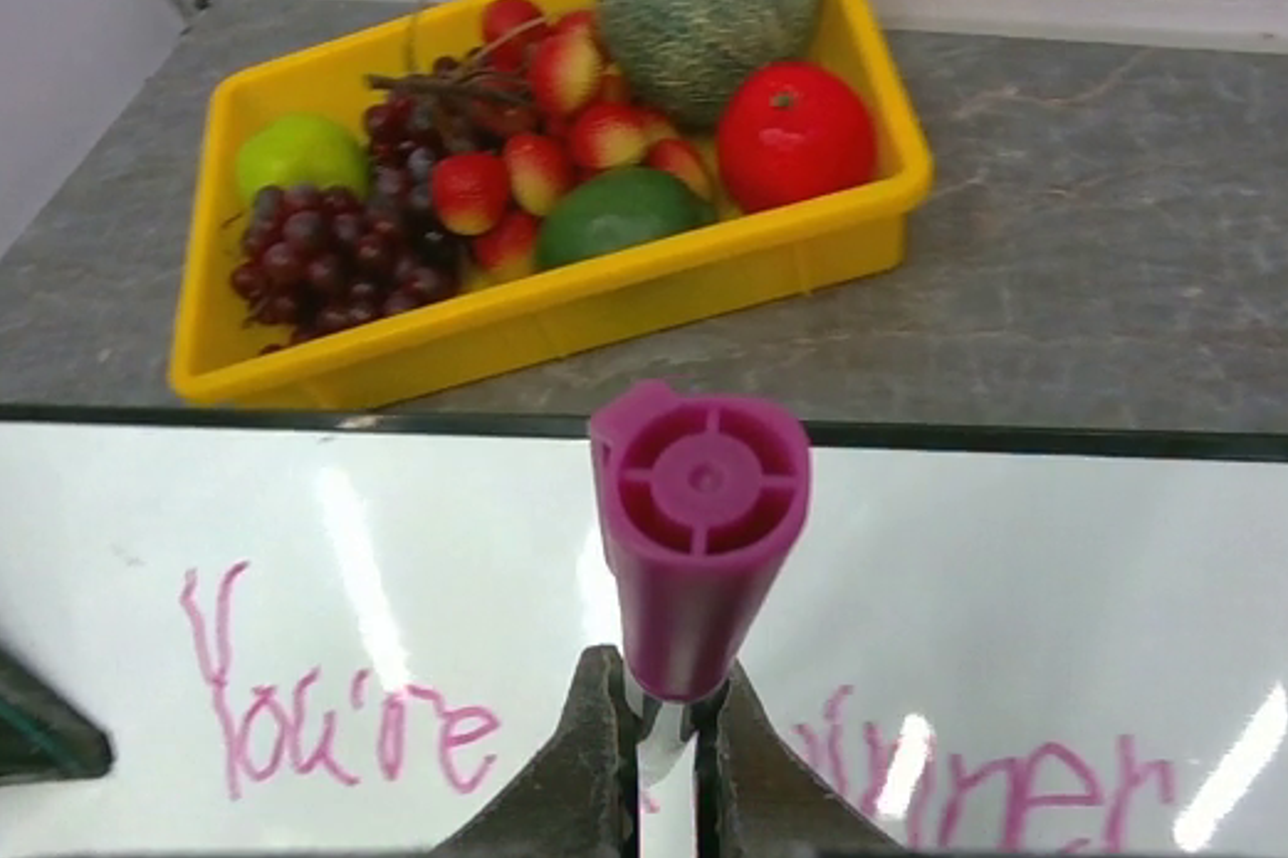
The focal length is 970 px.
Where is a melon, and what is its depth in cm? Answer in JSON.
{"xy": [686, 25], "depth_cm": 45.9}
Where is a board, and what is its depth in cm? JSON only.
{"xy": [1088, 644], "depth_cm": 20.4}
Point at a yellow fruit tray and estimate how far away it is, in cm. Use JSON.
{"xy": [742, 260], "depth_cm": 44.5}
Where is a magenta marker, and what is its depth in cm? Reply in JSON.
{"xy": [703, 475], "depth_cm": 6.4}
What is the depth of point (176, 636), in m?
0.28
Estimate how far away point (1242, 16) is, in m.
0.50
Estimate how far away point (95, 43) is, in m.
0.75
